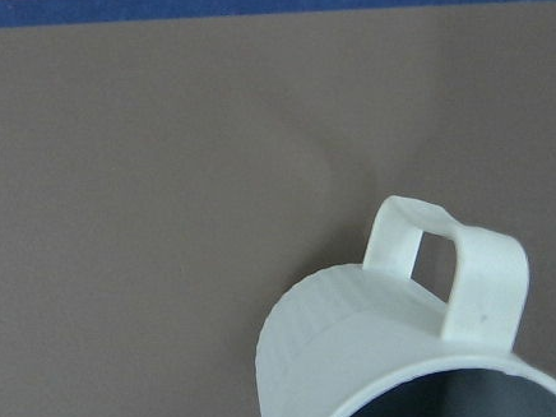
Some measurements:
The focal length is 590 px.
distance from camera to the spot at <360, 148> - 226 mm
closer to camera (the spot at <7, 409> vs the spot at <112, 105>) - the spot at <112, 105>
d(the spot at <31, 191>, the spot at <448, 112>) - 159 mm
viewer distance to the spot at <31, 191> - 217 mm
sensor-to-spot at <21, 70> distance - 204 mm
